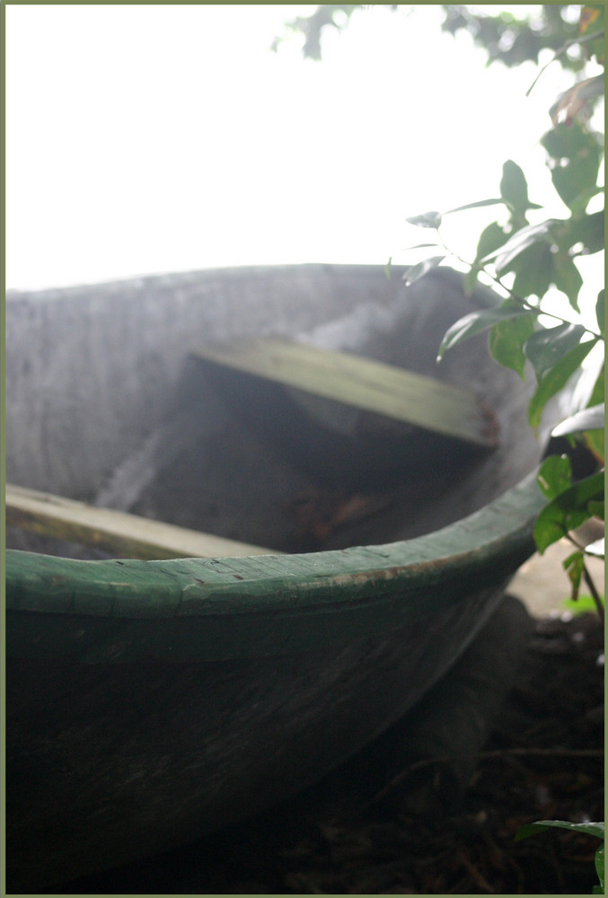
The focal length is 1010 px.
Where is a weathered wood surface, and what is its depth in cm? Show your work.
Location: (360, 385)
Edge pixels: (196, 350), (492, 423)
Span in the image = √((492 − 196)² + (423 − 350)²) = 305 px
Physical span ≈ 77.7 cm
Depth = focal length × physical span ÷ span in the image = 1010 × 77.7 ÷ 305 = 257.3 cm
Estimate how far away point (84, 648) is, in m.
0.951
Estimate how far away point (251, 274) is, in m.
2.976
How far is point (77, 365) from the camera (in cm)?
233.7
